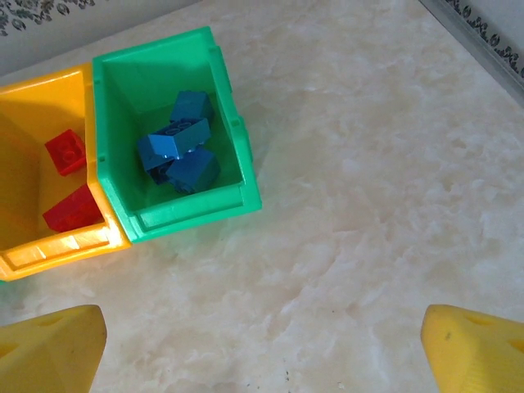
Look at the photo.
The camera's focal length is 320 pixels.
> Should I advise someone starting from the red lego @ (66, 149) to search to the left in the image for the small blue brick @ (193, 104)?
no
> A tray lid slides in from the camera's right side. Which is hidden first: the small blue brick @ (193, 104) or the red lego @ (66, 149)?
the small blue brick
